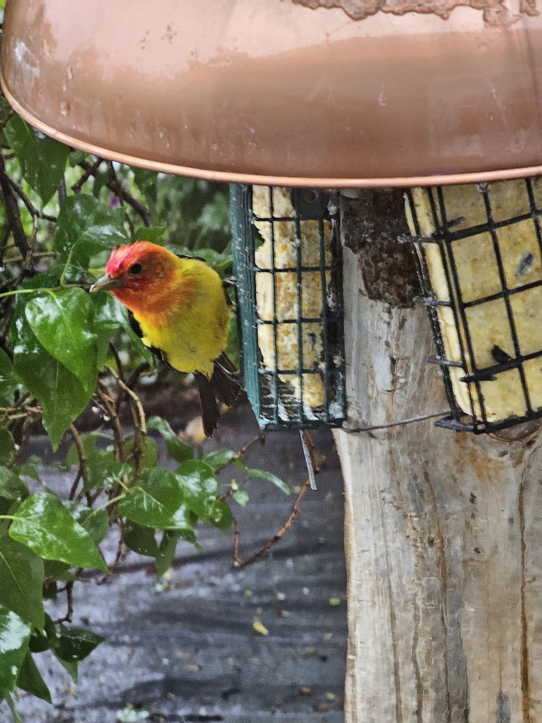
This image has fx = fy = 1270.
check: width of the bird < 4.4 cm? (Y/N) N
Please tell me how long the yellow suet cake near (289, 292) is. Measure in centimeters. around 11.5 cm
From the green ivy leaf near (48, 382), how far is the wire near (393, 423) in centimeters? around 17.3 cm
